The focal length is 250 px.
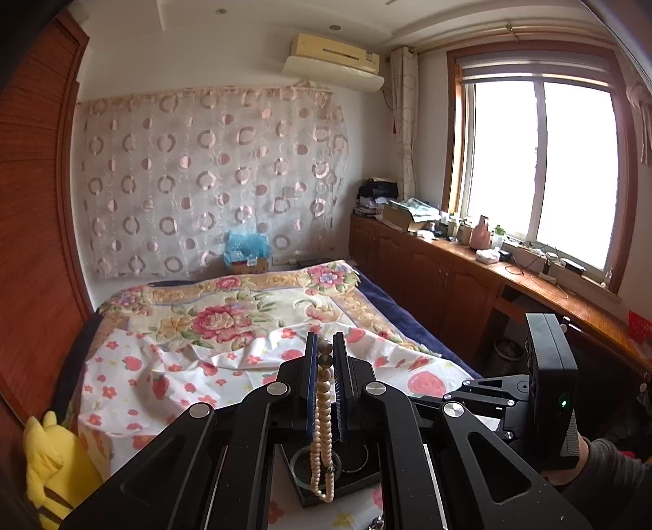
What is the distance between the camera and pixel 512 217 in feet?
4.684

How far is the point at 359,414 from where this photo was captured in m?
0.073

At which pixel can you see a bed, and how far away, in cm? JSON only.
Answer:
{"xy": [228, 322], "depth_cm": 102.4}

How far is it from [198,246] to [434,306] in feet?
5.989

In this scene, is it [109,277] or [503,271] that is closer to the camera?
[503,271]

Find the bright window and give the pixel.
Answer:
(542,171)

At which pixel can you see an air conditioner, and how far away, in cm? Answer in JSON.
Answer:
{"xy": [334, 61], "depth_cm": 147.5}

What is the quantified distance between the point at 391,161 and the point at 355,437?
2468 millimetres

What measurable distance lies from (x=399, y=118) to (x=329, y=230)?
1225 millimetres

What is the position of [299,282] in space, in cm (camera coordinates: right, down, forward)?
(-14.7, 2.8, 139.8)

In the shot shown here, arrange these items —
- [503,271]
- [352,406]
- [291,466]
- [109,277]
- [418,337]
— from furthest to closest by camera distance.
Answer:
1. [109,277]
2. [503,271]
3. [418,337]
4. [291,466]
5. [352,406]

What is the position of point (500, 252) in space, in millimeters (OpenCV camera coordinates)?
(1110, -157, 1306)

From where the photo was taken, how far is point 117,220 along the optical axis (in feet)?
4.620

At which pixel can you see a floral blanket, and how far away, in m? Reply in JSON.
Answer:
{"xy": [253, 310], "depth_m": 1.126}

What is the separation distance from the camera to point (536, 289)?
94.5 cm

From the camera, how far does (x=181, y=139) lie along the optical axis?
1.425 metres

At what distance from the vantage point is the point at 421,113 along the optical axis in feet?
5.776

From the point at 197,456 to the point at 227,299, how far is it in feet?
4.051

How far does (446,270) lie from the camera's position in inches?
57.15

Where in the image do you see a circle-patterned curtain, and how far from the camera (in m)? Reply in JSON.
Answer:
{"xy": [204, 175], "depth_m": 1.632}

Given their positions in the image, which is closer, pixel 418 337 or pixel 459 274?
pixel 418 337

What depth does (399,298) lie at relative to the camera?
188.9cm

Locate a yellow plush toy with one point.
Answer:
[53, 469]
